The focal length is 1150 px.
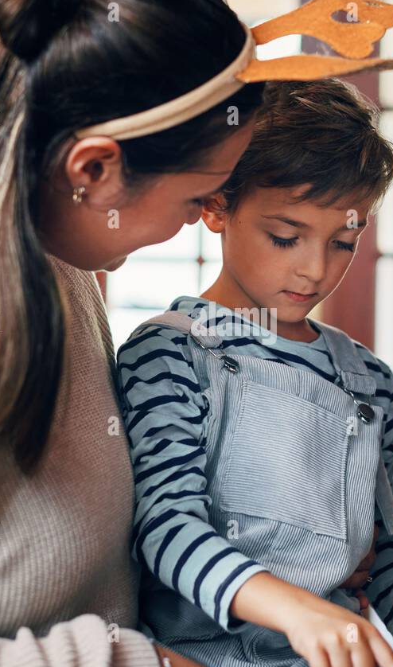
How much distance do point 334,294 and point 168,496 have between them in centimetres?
178

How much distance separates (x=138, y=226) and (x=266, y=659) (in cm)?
47

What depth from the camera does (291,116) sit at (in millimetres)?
1369

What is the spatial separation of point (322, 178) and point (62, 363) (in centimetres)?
47

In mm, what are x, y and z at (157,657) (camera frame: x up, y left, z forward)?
(-279, 33, 982)

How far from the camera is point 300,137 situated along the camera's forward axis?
1.34 m

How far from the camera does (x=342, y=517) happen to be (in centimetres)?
124

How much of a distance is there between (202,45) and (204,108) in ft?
0.18

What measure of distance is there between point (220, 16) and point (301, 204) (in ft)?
0.99

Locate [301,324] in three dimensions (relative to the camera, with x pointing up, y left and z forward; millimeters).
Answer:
(11, -131, 1434)

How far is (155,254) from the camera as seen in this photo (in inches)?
122

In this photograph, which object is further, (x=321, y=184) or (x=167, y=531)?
(x=321, y=184)

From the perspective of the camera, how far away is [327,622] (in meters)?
0.96

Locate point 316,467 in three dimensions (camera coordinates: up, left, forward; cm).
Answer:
(-15, -13, 125)

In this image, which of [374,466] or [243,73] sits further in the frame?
[374,466]

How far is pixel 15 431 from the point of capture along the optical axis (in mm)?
947

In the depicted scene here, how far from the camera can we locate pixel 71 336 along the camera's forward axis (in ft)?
3.82

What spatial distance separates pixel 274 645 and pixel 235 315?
38 cm

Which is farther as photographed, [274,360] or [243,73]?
[274,360]

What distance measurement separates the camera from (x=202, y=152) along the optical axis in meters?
1.07

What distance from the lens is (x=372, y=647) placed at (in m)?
0.95
